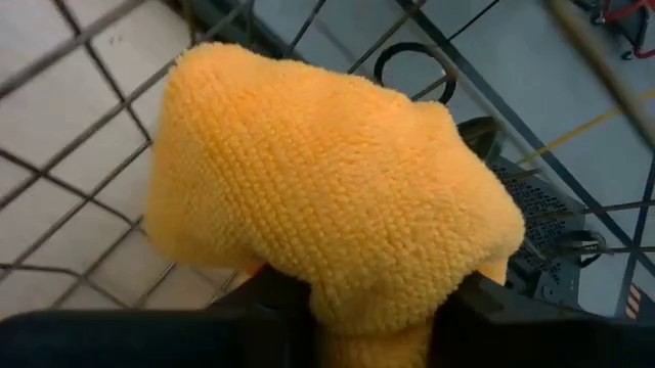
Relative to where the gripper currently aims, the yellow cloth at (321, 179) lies 1.2 centimeters to the left and 3.2 centimeters up.
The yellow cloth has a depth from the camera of 7.2 centimeters.
